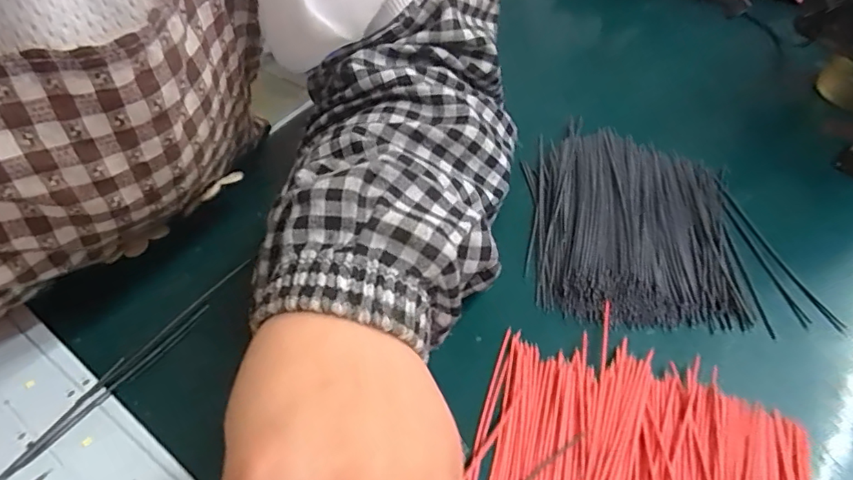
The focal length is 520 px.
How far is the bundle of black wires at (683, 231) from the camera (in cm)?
28.9
